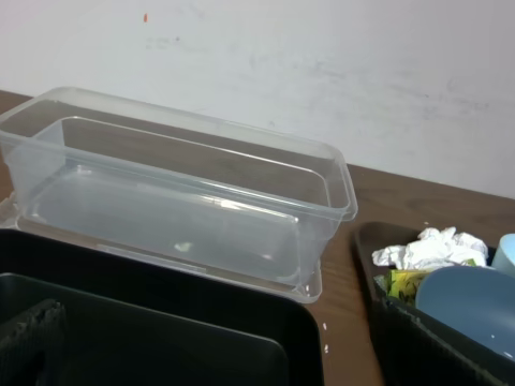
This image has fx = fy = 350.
<question>left or right to line up w/ the black tray at (167, 327)?</question>
<answer>Left</answer>
<question>Would the hand remain short of the black tray at (167, 327) following a 60 mm forward move along its axis? (Y/N)</question>
<answer>Y</answer>
